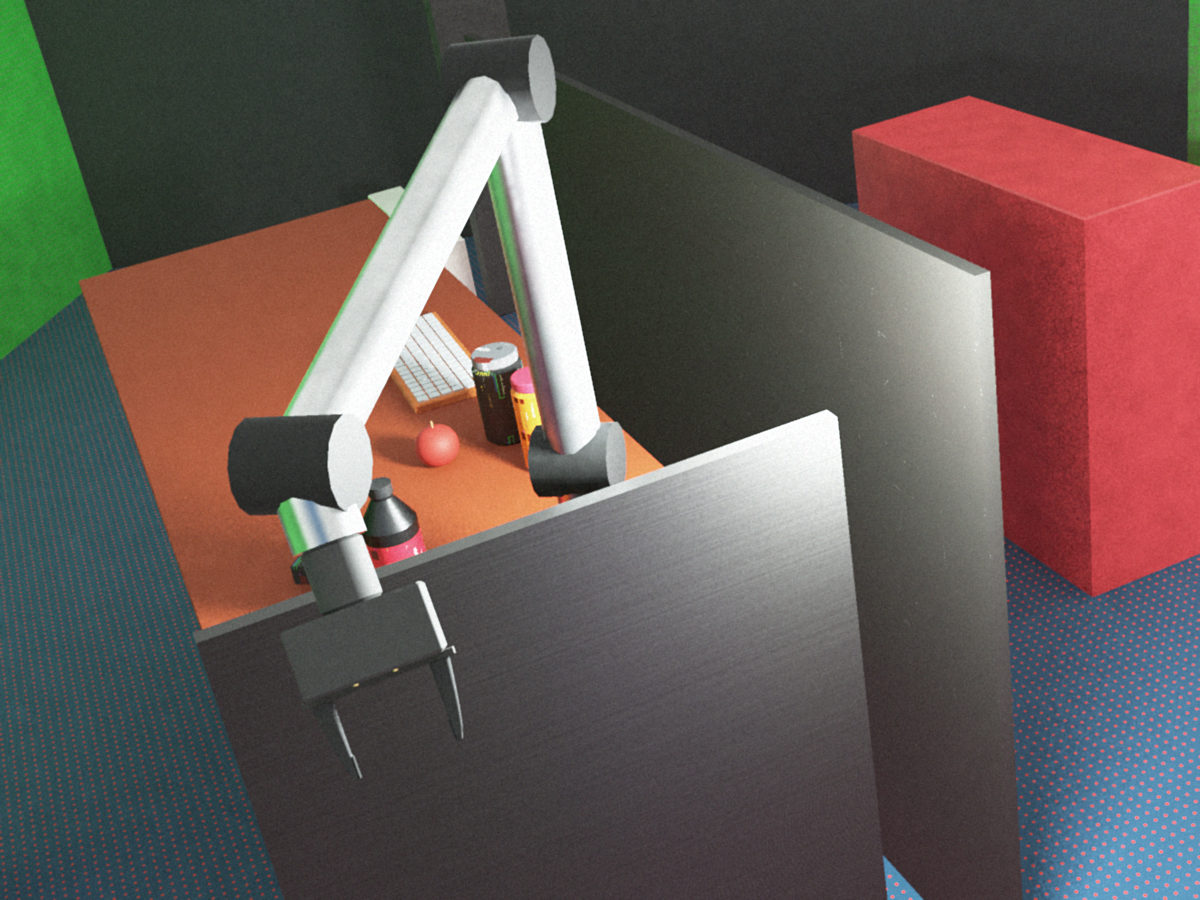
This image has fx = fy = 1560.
How far into the scene is the keyboard at (433, 366), counting from the camera (metres)?

2.49 m

Estimate the real-world distance between pixel (465, 349) and the keyboard at (433, 366). Answer in metres.

0.07 m

For the log: distance between the jar at (496, 390) and pixel (279, 341) (metres)?

0.70 m

camera distance: the jar at (496, 390) less than pixel (395, 329)? Answer yes or no.

no

What is the distance between pixel (355, 245) and pixel (527, 428), measured point to point (metres)?

1.17 m

Depth of pixel (279, 341) from the viewer (metres)?

2.74 m

What depth would a depth sensor at the camera report for pixel (355, 245) (metres)?

3.14 m

